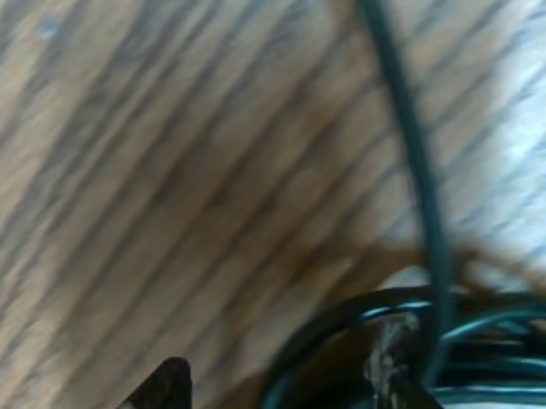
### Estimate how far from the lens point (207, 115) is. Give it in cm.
About 10.9 cm from the camera.

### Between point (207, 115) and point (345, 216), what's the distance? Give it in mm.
Estimated: 32 mm.

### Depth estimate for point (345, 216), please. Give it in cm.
11.1 cm, roughly.

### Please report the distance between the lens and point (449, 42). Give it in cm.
Somewhere near 10.0 cm.

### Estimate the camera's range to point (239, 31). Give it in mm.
About 104 mm from the camera.

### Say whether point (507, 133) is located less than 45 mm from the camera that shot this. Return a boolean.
False

